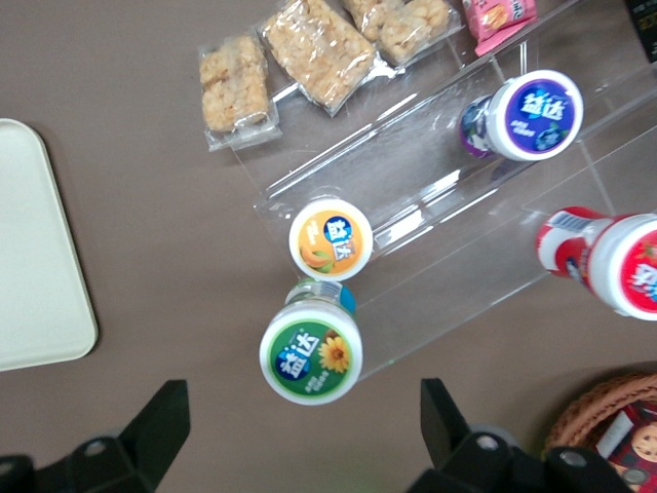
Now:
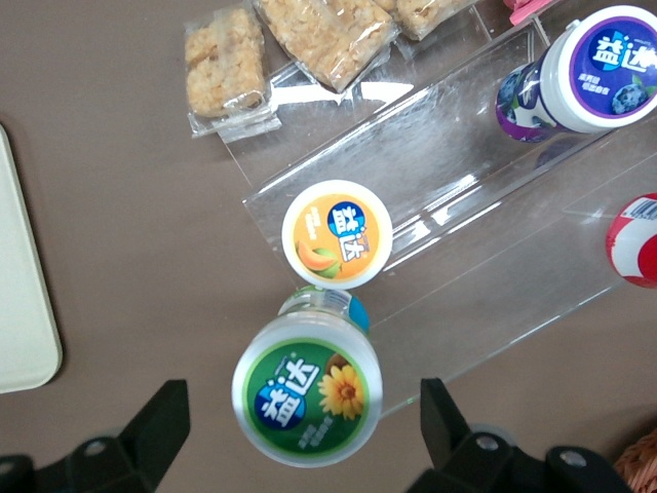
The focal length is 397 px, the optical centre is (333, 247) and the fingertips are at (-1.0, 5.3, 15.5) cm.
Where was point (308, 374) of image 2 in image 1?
[311, 343]
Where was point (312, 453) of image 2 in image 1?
[314, 395]
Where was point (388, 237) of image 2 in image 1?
[369, 242]
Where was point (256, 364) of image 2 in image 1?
[276, 336]
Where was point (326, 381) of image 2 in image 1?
[324, 347]
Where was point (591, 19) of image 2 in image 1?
[521, 79]
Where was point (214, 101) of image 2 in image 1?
[226, 120]
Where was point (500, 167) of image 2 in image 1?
[461, 180]
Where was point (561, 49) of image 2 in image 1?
[499, 100]
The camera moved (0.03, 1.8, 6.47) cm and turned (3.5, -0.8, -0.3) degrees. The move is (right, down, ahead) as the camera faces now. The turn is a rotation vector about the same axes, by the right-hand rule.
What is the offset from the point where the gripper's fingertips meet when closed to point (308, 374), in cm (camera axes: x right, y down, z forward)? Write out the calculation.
Same point in image 1: (311, 343)
Lens distortion: small
Without the rotation = (311, 343) rotated by (-3.5, 0.8, 0.3) degrees = (316, 369)
Shift in x = 316 - 308 = 8 px, too small to triangulate
Depth by eye ≈ 14.1 cm
Right of the camera = (x - centre x) × depth / focal length = (308 - 333) × 14.1 / 397 = -0.9 cm
Down from the camera = (y - centre y) × depth / focal length = (374 - 247) × 14.1 / 397 = 4.5 cm
From the fingertips = (right, down, depth) - fingertips = (-0.9, 4.5, 14.1) - (-1.0, 5.3, 15.5) = (0.1, -0.8, -1.4) cm
Would closing now pinch that exact spot? yes
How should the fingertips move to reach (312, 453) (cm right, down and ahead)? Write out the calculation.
Same point in image 1: (314, 395)
Lens distortion: small
Without the rotation = (314, 395) rotated by (-3.5, 0.8, 0.3) degrees = (318, 423)
Shift in y = 423 - 453 = -30 px
Pixels from centre = 423 - 247 = 176 px
Depth = (focal length × move down - pixels from centre × move ahead) / shift = (397 × 1.8 - 176 × 6.47) / (-30) = (714.6 - 1138.72) / (-30) = -424.12 / (-30) = 14.1 cm
Right of the camera = (x - centre x) × depth / focal length = (312 - 333) × 14.1 / 397 = -0.7 cm
Down from the camera = (y - centre y) × depth / focal length = (453 - 247) × 14.1 / 397 = 7.3 cm
From the fingertips = (right, down, depth) - fingertips = (-0.7, 7.3, 14.1) - (-1.0, 5.3, 15.5) = (0.3, 2.0, -1.4) cm
Would closing now pinch that exact spot? no
